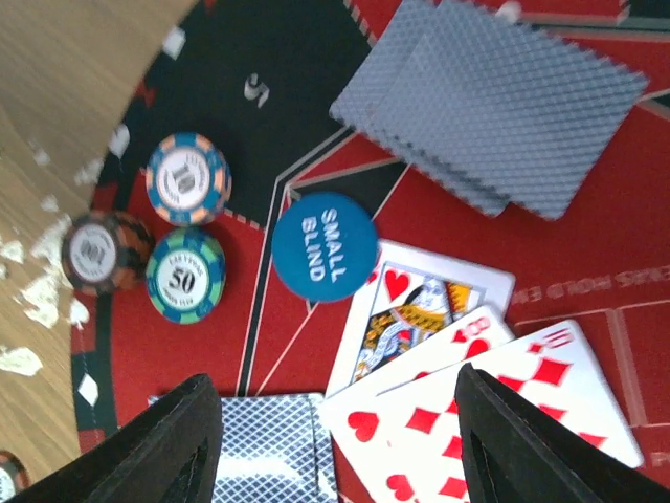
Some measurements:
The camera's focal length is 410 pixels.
How much distance lies between the spot at pixel (600, 29) and the SMALL BLIND disc at (325, 247), point to point? Roughly is fine. Say it as you would aloud. One hundred thirty-nine millimetres.
Which is closer to the camera if you compare the spot at pixel (500, 485) and the SMALL BLIND disc at (325, 247)? The spot at pixel (500, 485).
How far is the spot at pixel (60, 321) located from the spot at pixel (76, 394)? Roughly is fine. Say it as you would aloud. Forty-two millimetres.
How far does the spot at pixel (60, 321) lie from the point of view of this shot? Roughly is fine. Say it as you would aloud. Two hundred twenty-seven millimetres.
Which is nearer in depth, the spot at pixel (600, 29) or the spot at pixel (144, 69)? The spot at pixel (600, 29).
Range to the spot at pixel (76, 394)? Roughly is fine. Say it as you would aloud. Two hundred twenty millimetres.
What's the depth of the spot at pixel (508, 136) in this frame? Roughly is fine. Say it as you would aloud. One hundred sixty-one millimetres.
what depth is the spot at pixel (640, 335) at
Roughly is fine. Say it as you would aloud. One hundred fifty-four millimetres.
